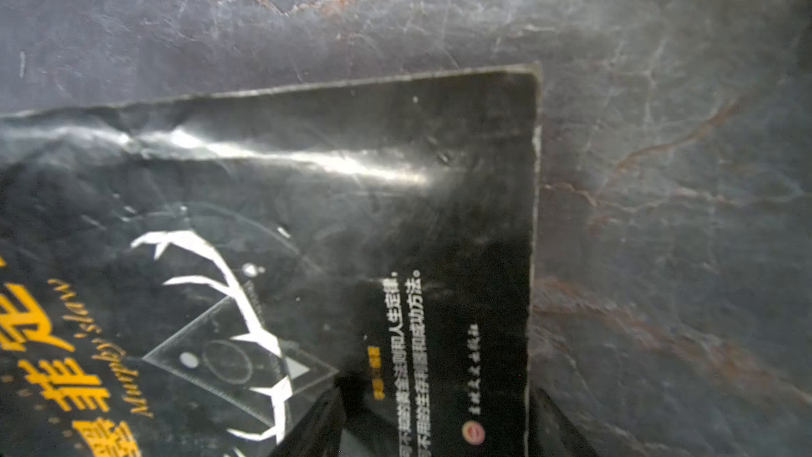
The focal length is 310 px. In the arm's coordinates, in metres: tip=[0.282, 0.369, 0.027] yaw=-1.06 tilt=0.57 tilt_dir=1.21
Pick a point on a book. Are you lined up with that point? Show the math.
Book: at (321, 181)
Spot straight below the gripper: (428, 406)
Gap right in the image ≈ -0.021 m
Gap up in the image ≈ 0.063 m
Image right, in the arm's axes = (cos(yaw), sin(yaw)) = (cos(-1.06), sin(-1.06)) = (0.489, -0.872)
Image up, in the arm's axes = (-sin(yaw), cos(yaw)) = (0.872, 0.489)
Move = gap right × image right + gap up × image up = -0.021 × (0.489, -0.872) + 0.063 × (0.872, 0.489) = (0.045, 0.049) m
Goal = tip + move = (0.282, 0.369) + (0.045, 0.049) = (0.327, 0.418) m
Distance to move = √(0.045² + 0.049²) = 0.067 m
Lined up (within 0.02 m)? 0.067 ≥ 0.02, so no
